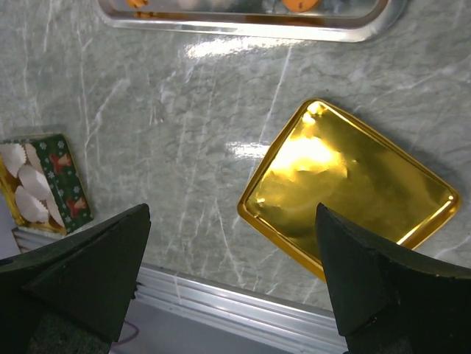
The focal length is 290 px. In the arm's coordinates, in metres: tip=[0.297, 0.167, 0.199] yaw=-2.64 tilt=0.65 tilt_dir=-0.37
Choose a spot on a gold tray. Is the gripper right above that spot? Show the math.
Gold tray: at (327, 158)
Spot straight below the gripper: (315, 132)
Gap right in the image ≈ 0.016 m
Gap up in the image ≈ -0.027 m
Image right, in the arm's axes = (cos(yaw), sin(yaw)) = (cos(-2.64), sin(-2.64)) = (-0.877, -0.481)
Image up, in the arm's axes = (-sin(yaw), cos(yaw)) = (0.481, -0.877)
Move = gap right × image right + gap up × image up = 0.016 × (-0.877, -0.481) + (-0.027) × (0.481, -0.877) = (-0.027, 0.016) m
New position = tip + move = (0.297, 0.167) + (-0.027, 0.016) = (0.270, 0.183) m
Length of the move = √((-0.027)² + 0.016²) = 0.031 m
Lined up (within 0.02 m)? 0.031 ≥ 0.02, so no
